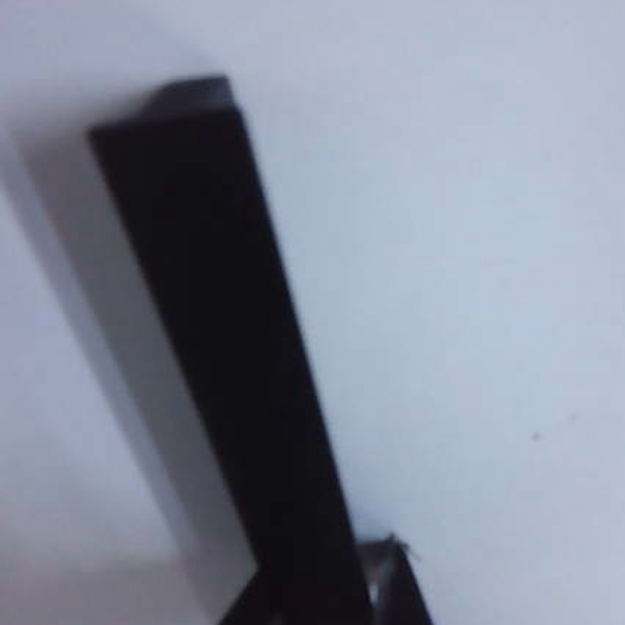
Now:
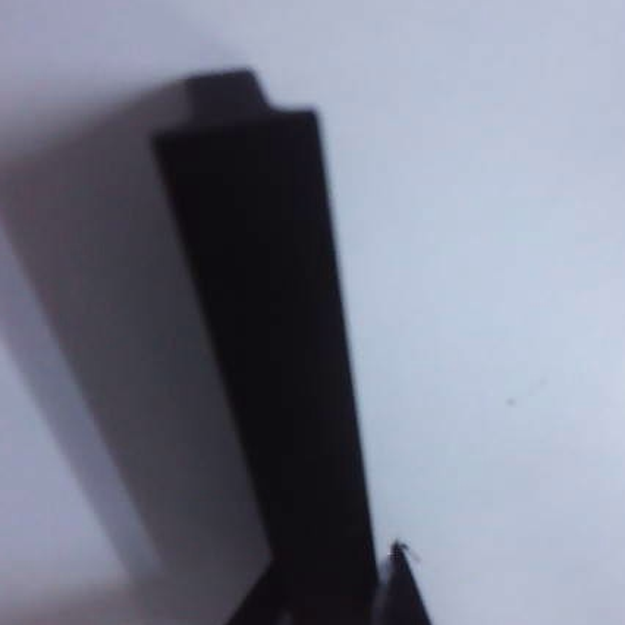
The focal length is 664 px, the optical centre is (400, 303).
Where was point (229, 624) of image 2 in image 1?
on the gripper
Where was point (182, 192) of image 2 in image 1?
on the gripper
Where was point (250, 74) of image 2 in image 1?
moved
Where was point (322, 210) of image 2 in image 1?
on the gripper
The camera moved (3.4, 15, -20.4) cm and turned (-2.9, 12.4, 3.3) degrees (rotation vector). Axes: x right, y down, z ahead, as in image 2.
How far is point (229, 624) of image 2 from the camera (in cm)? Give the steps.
Match in image 1: it moves with the camera, so can't triangulate
Depth by eye ≈ 8.0 cm
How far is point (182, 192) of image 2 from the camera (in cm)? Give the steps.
Match in image 1: it moves with the camera, so can't triangulate
Depth by eye ≈ 5.8 cm
